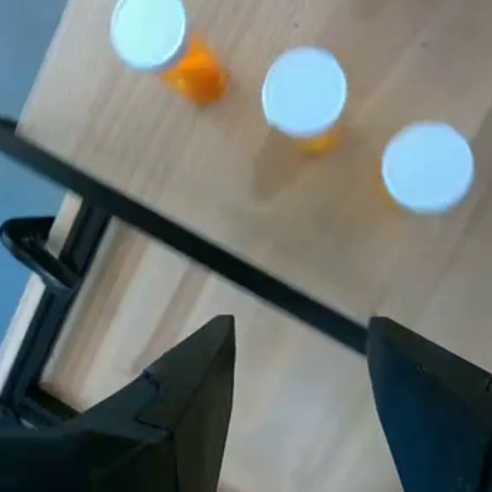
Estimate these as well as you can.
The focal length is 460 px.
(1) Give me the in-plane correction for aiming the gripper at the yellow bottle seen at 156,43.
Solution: 0.047 m left and 0.071 m up in the gripper frame.
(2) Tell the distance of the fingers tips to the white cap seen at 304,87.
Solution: 0.081 m, roughly.
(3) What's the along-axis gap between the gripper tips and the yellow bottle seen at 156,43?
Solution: Approx. 0.069 m.
